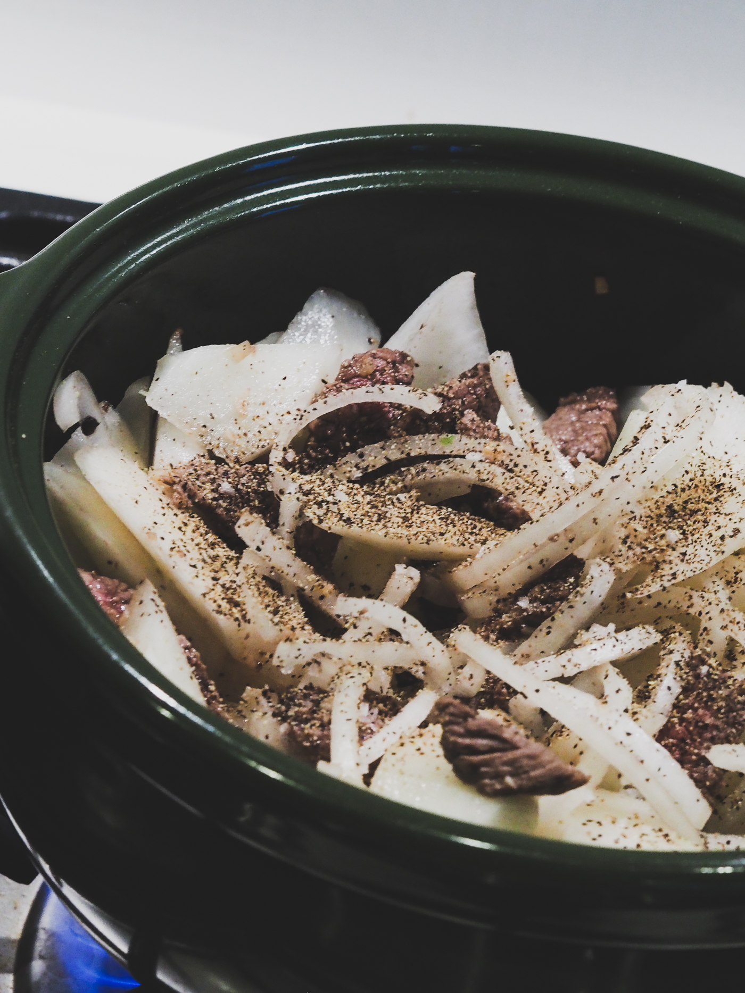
Q1. What's the depth to the sliced white radish at 604,738? Round it.
A1. 31 cm.

Q2. Estimate the distance from the camera to the white vegetable slice at 593,500. Round it.
A2. 34 cm.

Q3. Any idea how wide the sliced white radish at 604,738 is? Round it.
A3. 1 cm.

Q4. Compute the real length of the sliced white radish at 604,738. Round it.
A4. 7 cm.

Q5. distance from the white vegetable slice at 593,500 to the sliced white radish at 604,738? Round it.
A5. 6 cm.

